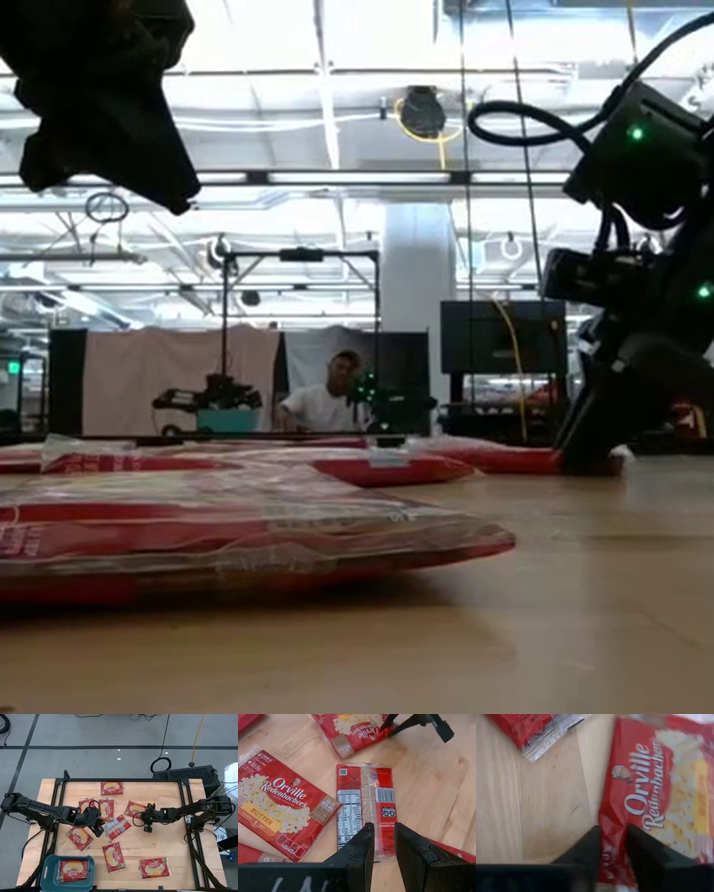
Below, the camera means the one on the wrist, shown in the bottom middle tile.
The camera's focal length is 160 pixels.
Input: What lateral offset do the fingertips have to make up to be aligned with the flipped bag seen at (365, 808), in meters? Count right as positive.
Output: -0.019
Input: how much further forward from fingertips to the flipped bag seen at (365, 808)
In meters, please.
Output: 0.145
